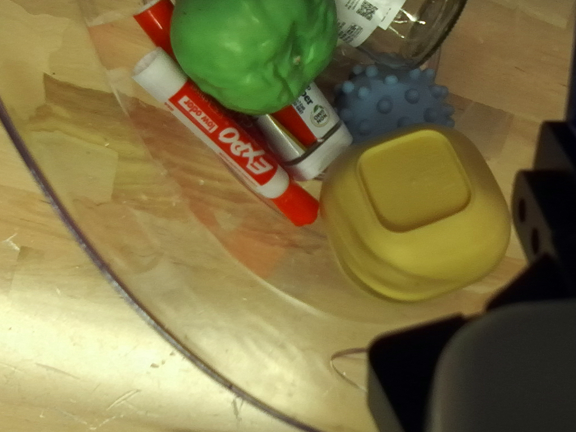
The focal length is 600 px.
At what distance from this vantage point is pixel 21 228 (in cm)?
39.6

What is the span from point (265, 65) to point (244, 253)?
7.81 inches

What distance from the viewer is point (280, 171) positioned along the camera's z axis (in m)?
0.307

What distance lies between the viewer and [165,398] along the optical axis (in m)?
0.436

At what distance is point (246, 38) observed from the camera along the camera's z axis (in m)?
0.235

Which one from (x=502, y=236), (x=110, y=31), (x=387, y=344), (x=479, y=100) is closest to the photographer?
(x=387, y=344)

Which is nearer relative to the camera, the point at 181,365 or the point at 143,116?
the point at 143,116

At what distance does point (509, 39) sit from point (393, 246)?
22.7 centimetres

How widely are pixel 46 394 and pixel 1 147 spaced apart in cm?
16.6

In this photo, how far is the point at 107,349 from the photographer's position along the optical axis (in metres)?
0.421

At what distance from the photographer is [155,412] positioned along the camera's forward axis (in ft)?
1.434

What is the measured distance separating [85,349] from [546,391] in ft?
1.296

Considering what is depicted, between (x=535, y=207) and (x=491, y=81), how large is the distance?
0.318 m

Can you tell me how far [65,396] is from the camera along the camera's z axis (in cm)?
42.5

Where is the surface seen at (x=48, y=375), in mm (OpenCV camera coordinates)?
(-157, 105, 420)

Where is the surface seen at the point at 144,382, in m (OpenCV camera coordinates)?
(-0.097, 0.114, 0.431)

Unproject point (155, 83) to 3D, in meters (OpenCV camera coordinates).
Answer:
(-0.056, -0.057, 0.261)

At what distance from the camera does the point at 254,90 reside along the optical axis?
24.9 centimetres

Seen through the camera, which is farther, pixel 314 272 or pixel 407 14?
pixel 314 272

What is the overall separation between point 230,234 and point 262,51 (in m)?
0.193

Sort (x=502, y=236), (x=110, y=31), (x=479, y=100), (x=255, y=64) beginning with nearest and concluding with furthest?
(x=255, y=64)
(x=502, y=236)
(x=110, y=31)
(x=479, y=100)

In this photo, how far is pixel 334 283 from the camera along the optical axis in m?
0.427

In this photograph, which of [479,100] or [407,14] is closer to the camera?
[407,14]
